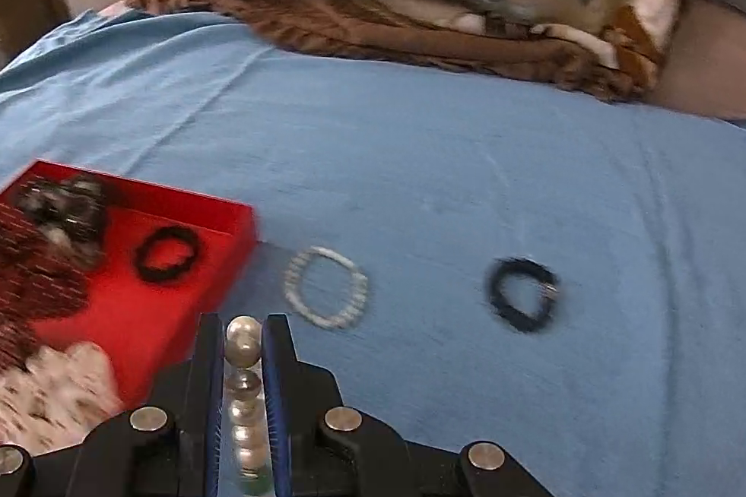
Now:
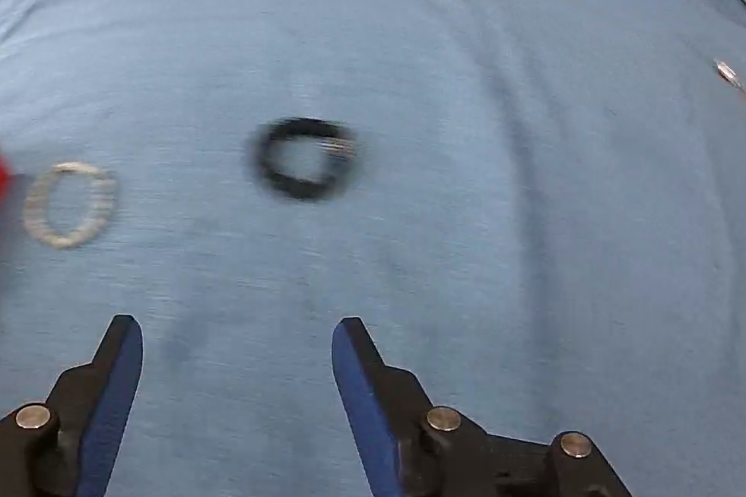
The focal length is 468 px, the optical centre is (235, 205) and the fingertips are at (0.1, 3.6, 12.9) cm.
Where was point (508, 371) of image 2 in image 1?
[638, 484]
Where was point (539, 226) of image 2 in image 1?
[673, 377]
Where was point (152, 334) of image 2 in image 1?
[401, 417]
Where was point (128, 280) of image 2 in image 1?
[378, 367]
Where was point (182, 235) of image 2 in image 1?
[425, 340]
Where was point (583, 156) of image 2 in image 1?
[710, 324]
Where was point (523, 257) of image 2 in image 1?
[660, 401]
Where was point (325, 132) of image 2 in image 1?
[542, 276]
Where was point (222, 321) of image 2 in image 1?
[455, 416]
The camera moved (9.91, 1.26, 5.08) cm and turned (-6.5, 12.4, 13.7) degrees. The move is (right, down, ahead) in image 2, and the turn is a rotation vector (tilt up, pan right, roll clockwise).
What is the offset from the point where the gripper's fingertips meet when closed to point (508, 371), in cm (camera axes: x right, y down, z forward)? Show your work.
Match in image 1: (638, 484)
Lens distortion: too large to triangulate
Depth by eye ≈ 16.1 cm
Right of the camera ≈ 11.3 cm
Down from the camera ≈ 6.9 cm
Offset = (right, down, depth) − fingertips = (11.3, 6.9, 16.1) − (0.1, 3.6, 12.9) = (11.2, 3.3, 3.2) cm
Between the fingers? no
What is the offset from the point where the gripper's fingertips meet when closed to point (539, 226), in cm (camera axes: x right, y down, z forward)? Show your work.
Match in image 1: (673, 377)
Lens distortion: too large to triangulate
Depth by eye ≈ 19.8 cm
Right of the camera ≈ 15.2 cm
Down from the camera ≈ 1.0 cm
Offset = (right, down, depth) − fingertips = (15.2, 1.0, 19.8) − (0.1, 3.6, 12.9) = (15.1, -2.6, 6.9) cm
Between the fingers? no
